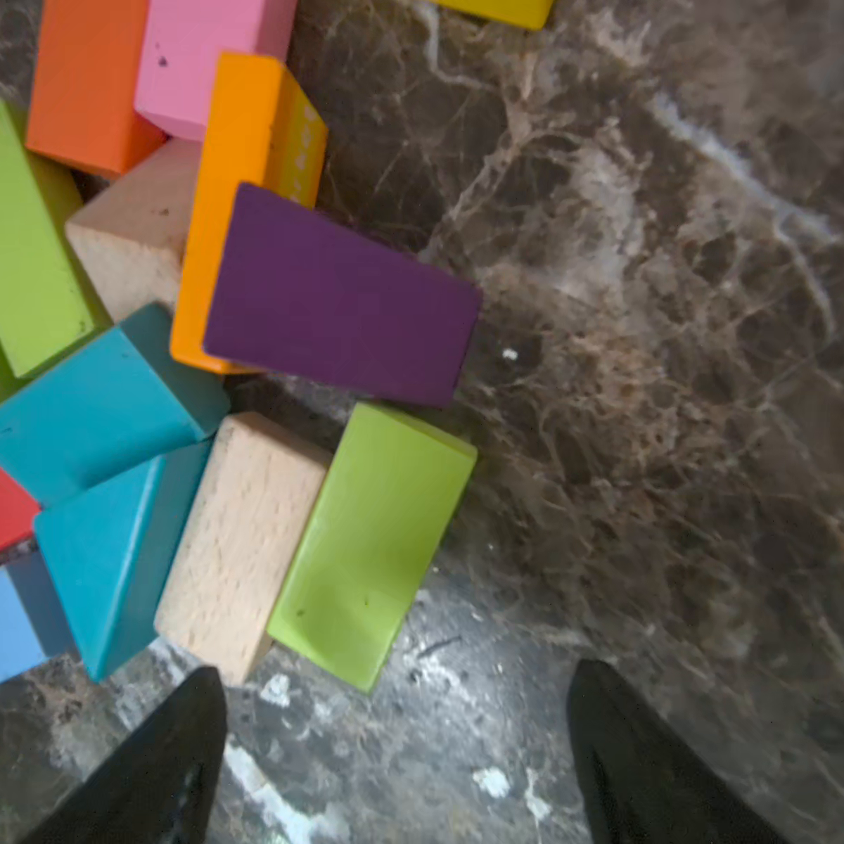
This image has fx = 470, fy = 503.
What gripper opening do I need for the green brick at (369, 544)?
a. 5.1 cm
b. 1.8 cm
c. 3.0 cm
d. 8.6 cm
c
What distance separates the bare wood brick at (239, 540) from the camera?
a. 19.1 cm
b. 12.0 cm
b
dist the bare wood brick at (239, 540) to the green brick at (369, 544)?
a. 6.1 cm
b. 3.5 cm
b
